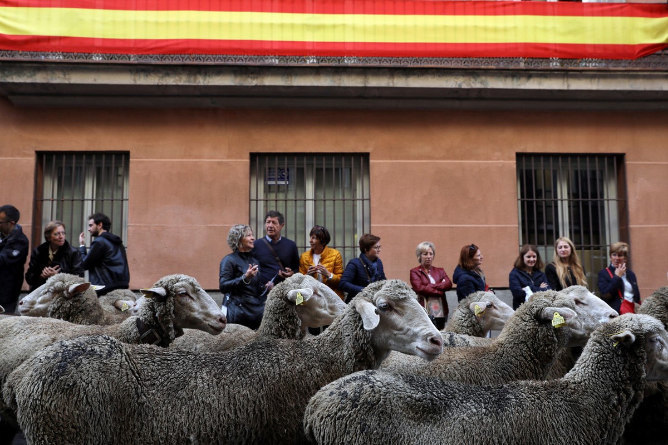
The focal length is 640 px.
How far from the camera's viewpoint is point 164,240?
9.50 metres

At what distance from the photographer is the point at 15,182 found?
9.44 metres

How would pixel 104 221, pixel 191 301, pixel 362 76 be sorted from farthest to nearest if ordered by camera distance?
1. pixel 362 76
2. pixel 104 221
3. pixel 191 301

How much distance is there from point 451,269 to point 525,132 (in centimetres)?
245

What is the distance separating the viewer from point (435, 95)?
9703 mm

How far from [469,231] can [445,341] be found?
4.56 m

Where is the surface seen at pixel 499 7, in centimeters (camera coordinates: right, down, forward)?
(256, -333, 995)

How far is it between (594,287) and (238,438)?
7.80 m

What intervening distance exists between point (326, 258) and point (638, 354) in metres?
3.75

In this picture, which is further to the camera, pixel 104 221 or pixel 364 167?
pixel 364 167

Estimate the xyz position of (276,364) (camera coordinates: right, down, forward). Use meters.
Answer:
(-0.35, 0.85, 3.86)

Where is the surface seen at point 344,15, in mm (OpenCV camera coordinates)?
(156, -3137, 9758)

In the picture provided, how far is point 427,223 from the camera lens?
9719 mm

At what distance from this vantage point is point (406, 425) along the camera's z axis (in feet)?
10.2

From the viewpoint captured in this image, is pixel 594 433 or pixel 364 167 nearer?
pixel 594 433

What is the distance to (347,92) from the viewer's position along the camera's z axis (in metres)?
9.57

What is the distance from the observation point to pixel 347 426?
10.1 feet

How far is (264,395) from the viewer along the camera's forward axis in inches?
145

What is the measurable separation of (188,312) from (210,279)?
15.6 feet

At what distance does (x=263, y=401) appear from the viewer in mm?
3666

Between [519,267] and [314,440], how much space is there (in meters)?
4.29

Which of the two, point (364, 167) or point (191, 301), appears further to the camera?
point (364, 167)

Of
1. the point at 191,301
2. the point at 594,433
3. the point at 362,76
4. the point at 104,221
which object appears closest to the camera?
the point at 594,433
